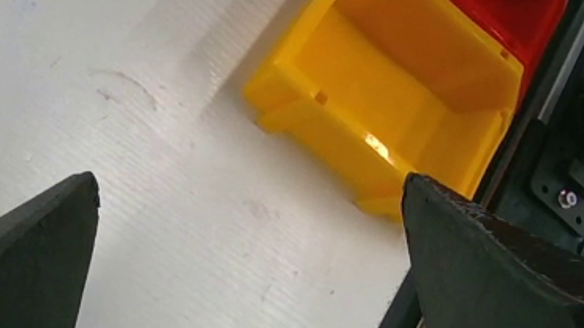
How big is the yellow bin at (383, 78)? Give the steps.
Physical size ~ 12.8 cm
Opposite edges: (332, 167), (460, 10)
Size in the image = sqrt((460 - 332)**2 + (167 - 10)**2) = 203 px
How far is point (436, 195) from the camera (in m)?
0.13
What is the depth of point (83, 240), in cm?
13.9
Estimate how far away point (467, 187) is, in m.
0.41
